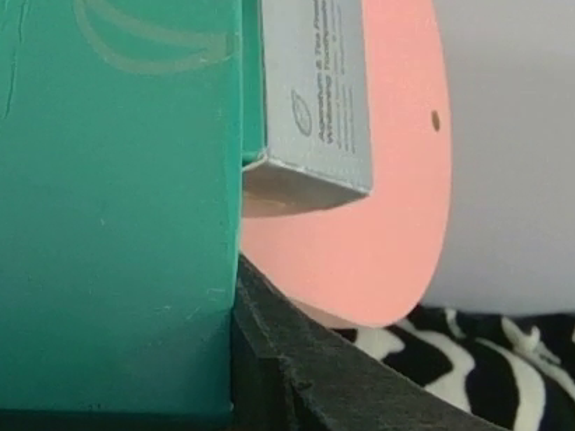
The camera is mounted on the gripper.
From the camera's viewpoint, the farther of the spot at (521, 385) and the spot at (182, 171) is the spot at (521, 385).
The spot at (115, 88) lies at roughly 11.1 cm from the camera.
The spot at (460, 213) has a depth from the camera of 81.4 cm.
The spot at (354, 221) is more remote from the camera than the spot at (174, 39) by 17.1 cm.
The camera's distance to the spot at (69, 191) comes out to 10.8 cm.
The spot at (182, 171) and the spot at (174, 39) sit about 1.7 cm from each other.
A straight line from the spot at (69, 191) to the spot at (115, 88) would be 1.4 cm long.
